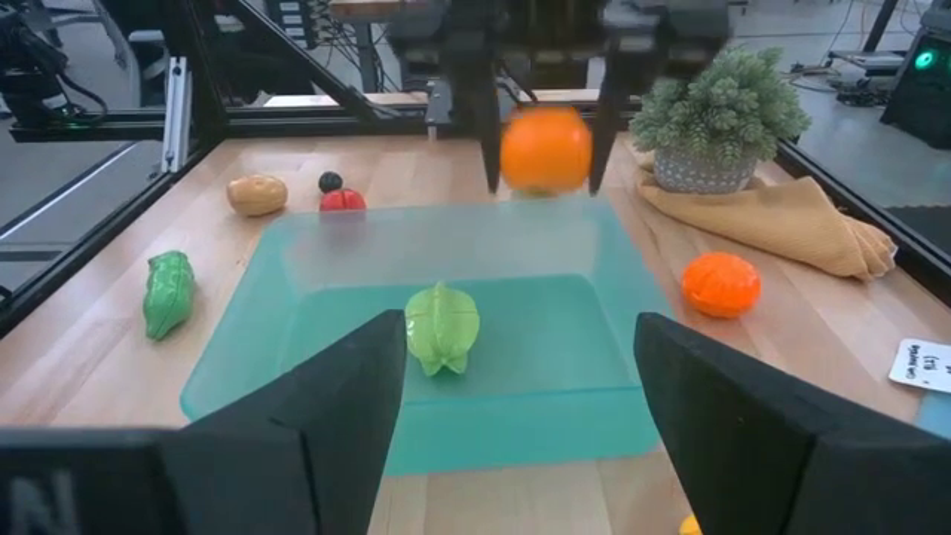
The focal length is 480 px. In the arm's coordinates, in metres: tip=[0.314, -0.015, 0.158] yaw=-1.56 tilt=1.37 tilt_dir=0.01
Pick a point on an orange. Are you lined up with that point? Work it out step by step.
Orange: pixel (546, 138)
Where the gripper would land if lowered straight down: below the image
Gap right in the image ≈ 0.028 m
Gap up in the image ≈ 0.173 m
Image right, in the arm's axes = (cos(yaw), sin(yaw)) = (cos(-1.56), sin(-1.56)) = (0.011, -1.000)
Image up, in the arm's axes = (-sin(yaw), cos(yaw)) = (1.000, 0.011)
Move = gap right × image right + gap up × image up = 0.028 × (0.011, -1.000) + 0.173 × (1.000, 0.011) = (0.173, -0.026) m
Target = tip + move = (0.314, -0.015) + (0.173, -0.026) = (0.487, -0.041) m
Length of the move = √(0.173² + (-0.026)²) = 0.175 m
Lined up (within 0.02 m)? 0.175 ≥ 0.02, so no
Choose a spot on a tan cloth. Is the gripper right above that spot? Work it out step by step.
Tan cloth: pixel (780, 217)
Where the gripper would land if lowered straight down: below the image
Gap right in the image ≈ 0.256 m
Gap up in the image ≈ 0.297 m
Image right, in the arm's axes = (cos(yaw), sin(yaw)) = (cos(-1.56), sin(-1.56)) = (0.011, -1.000)
Image up, in the arm's axes = (-sin(yaw), cos(yaw)) = (1.000, 0.011)
Move = gap right × image right + gap up × image up = 0.256 × (0.011, -1.000) + 0.297 × (1.000, 0.011) = (0.300, -0.253) m
Target = tip + move = (0.314, -0.015) + (0.300, -0.253) = (0.614, -0.268) m
Length of the move = √(0.300² + (-0.253)²) = 0.392 m
Lined up (within 0.02 m)? 0.392 ≥ 0.02, so no
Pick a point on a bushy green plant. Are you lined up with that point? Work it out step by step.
Bushy green plant: pixel (721, 116)
Where the gripper would land if lowered straight down: below the image
Gap right in the image ≈ 0.194 m
Gap up in the image ≈ 0.323 m
Image right, in the arm's axes = (cos(yaw), sin(yaw)) = (cos(-1.56), sin(-1.56)) = (0.011, -1.000)
Image up, in the arm's axes = (-sin(yaw), cos(yaw)) = (1.000, 0.011)
Move = gap right × image right + gap up × image up = 0.194 × (0.011, -1.000) + 0.323 × (1.000, 0.011) = (0.325, -0.190) m
Target = tip + move = (0.314, -0.015) + (0.325, -0.190) = (0.639, -0.205) m
Length of the move = √(0.325² + (-0.190)²) = 0.376 m
Lined up (within 0.02 m)? 0.376 ≥ 0.02, so no
